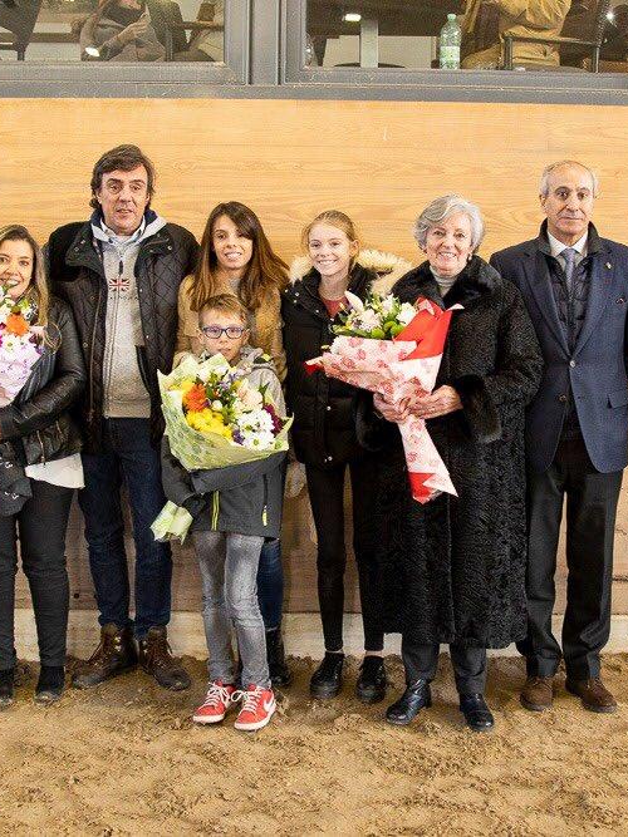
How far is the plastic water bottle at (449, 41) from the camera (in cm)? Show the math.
Edge pixels: (451, 13), (448, 70)
Physical size ≈ 21.4 cm
Size in pixels = sqrt((451 - 448)^2 + (70 - 13)^2) = 57 px
Focal length ≈ 1000 px
Depth = focal length * physical size / size in pixels = 1000 * 21.4 / 57 = 375.4 cm
